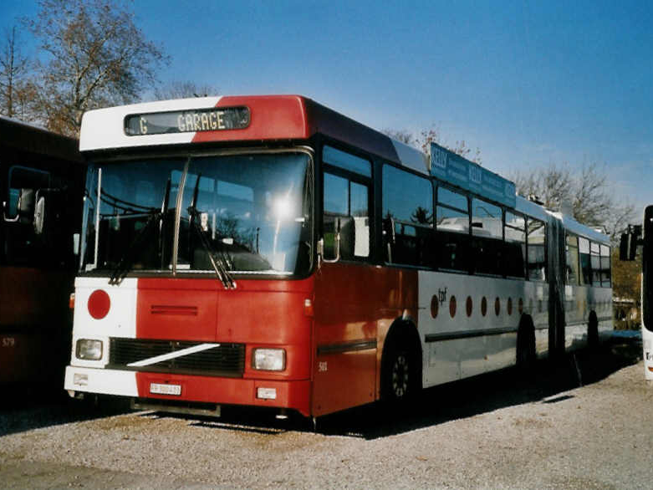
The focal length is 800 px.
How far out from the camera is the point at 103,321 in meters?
7.60

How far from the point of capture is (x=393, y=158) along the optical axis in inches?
352

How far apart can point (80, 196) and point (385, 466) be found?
559 cm

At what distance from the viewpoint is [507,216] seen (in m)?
13.1

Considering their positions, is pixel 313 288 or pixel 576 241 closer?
pixel 313 288

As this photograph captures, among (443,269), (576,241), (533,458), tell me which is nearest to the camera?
(533,458)

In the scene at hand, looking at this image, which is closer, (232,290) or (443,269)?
(232,290)

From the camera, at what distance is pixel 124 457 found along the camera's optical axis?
22.1 feet

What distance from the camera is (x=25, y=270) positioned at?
30.2 ft

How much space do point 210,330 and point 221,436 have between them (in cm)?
125

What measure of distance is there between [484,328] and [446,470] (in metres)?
5.33

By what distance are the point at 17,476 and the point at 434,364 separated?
204 inches

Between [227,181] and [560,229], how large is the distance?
11.0m

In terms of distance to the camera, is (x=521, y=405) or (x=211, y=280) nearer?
(x=211, y=280)

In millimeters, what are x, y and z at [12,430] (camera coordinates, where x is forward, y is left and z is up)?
(7949, 3109, -1831)

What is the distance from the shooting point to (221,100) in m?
7.51

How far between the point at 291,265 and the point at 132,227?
1.68 metres

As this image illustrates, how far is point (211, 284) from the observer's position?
7206 mm

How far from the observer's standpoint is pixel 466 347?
10863mm

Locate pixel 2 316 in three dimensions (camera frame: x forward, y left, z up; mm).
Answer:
(8913, 3588, -793)

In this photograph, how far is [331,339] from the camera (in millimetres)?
7344

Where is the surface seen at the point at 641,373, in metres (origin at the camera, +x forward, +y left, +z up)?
(15.50, -6.11, -2.49)

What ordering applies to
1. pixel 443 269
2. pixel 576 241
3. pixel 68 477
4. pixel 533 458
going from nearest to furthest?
pixel 68 477 < pixel 533 458 < pixel 443 269 < pixel 576 241
